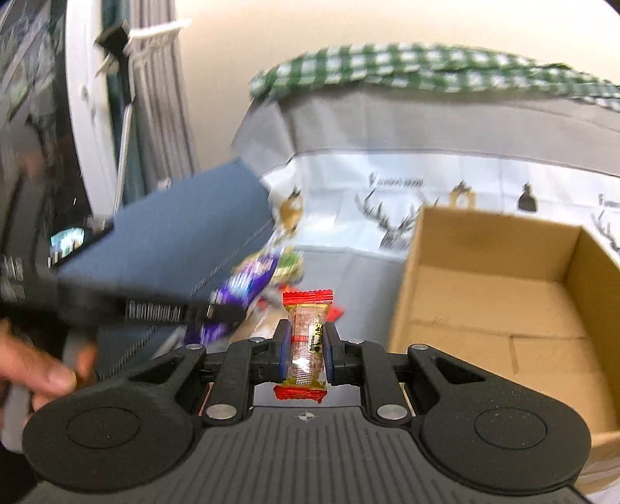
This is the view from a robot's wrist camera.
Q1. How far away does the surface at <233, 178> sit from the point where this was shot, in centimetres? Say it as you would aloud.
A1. fifty-seven centimetres

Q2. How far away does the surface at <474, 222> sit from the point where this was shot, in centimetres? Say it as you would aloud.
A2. thirty-six centimetres

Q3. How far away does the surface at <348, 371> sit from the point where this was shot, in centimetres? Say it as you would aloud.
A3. nine centimetres

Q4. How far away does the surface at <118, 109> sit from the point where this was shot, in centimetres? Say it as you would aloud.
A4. sixty-five centimetres

